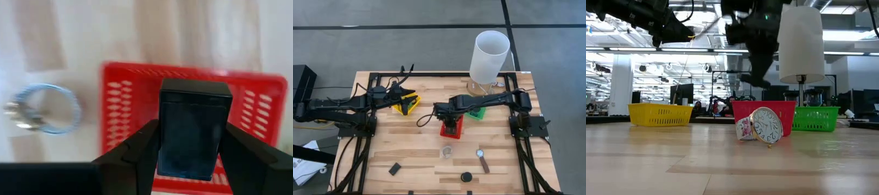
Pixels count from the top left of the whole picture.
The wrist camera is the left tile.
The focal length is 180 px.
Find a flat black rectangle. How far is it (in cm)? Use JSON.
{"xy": [193, 129], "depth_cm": 9.1}
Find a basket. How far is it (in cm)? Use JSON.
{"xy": [127, 101], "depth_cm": 19.2}
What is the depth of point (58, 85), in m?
0.206
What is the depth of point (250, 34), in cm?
19.1
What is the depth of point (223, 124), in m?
0.089
